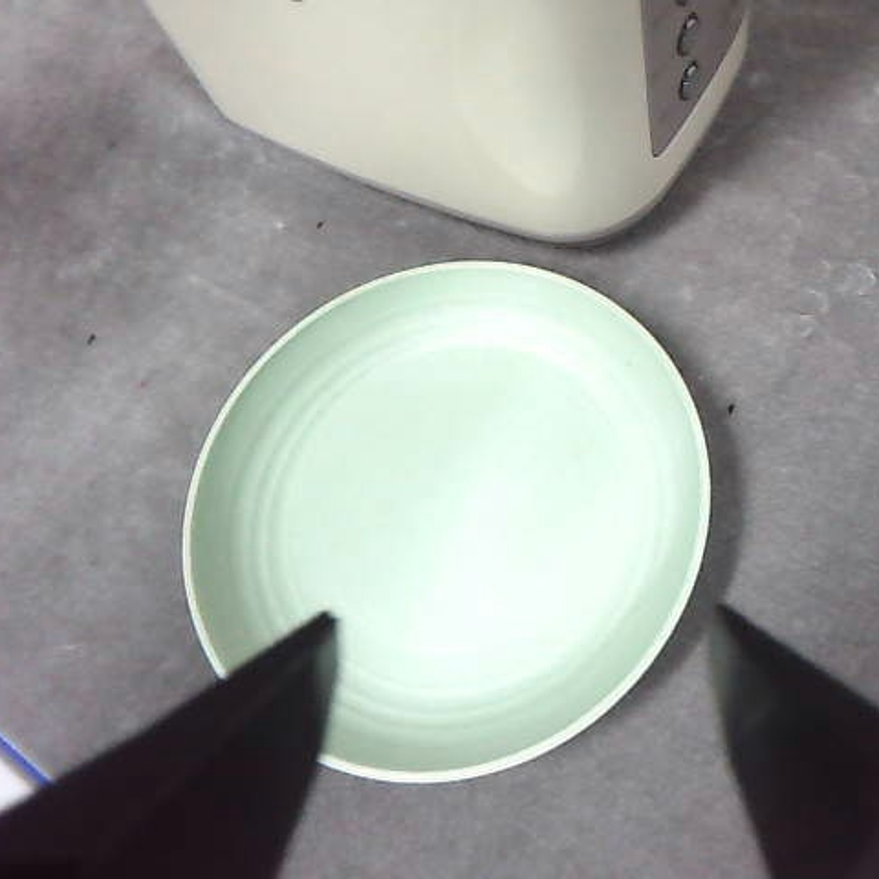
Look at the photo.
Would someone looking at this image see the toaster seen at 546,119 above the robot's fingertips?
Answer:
Yes
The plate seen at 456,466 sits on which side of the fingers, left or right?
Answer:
Left
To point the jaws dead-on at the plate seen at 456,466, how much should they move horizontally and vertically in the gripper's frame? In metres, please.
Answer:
0.027 m left; 0.059 m down
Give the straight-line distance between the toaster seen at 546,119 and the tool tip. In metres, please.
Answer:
0.211 m
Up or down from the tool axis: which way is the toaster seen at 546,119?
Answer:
Up
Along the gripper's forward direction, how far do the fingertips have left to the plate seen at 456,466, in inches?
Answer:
8.0 in
